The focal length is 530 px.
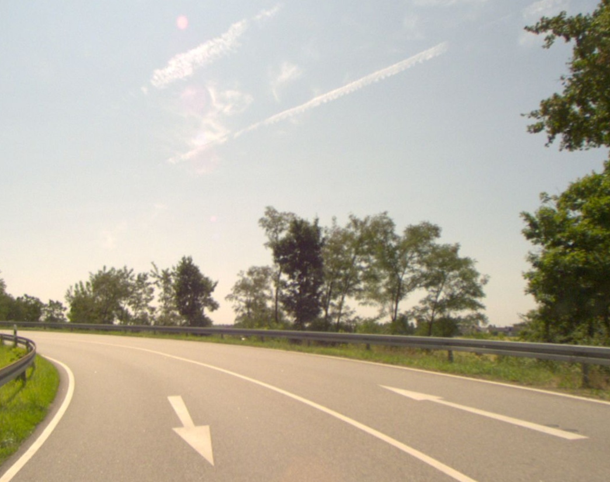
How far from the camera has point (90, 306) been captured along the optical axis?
4863cm

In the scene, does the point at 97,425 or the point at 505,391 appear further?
the point at 505,391

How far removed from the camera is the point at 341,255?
28458 mm

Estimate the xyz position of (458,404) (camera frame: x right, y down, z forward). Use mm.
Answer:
(2528, 2781, 9111)

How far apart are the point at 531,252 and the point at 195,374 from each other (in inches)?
650

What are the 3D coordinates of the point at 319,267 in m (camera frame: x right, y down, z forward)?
(0.56, 1.47, 28.36)

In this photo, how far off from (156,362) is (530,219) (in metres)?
18.7

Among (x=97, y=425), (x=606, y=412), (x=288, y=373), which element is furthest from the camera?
(x=288, y=373)

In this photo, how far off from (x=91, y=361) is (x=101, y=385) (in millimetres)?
6711

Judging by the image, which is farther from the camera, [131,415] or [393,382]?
[393,382]

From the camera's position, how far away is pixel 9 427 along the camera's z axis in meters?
7.08

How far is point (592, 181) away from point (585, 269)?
17.4ft

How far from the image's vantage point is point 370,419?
7928 millimetres

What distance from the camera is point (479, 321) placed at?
22.1 m

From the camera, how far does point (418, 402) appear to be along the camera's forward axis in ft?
30.7

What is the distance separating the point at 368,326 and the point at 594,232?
11142mm

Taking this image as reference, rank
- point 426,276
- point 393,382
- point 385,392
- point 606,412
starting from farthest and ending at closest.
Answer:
point 426,276
point 393,382
point 385,392
point 606,412

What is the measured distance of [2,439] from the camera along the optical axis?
6549 millimetres

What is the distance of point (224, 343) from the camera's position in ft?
84.5

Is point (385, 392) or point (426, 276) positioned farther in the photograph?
point (426, 276)

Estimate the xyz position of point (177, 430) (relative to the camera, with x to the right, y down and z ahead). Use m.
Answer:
(-1.88, 2.75, 7.26)

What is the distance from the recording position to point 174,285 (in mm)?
37680

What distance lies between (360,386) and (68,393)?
6.61 metres
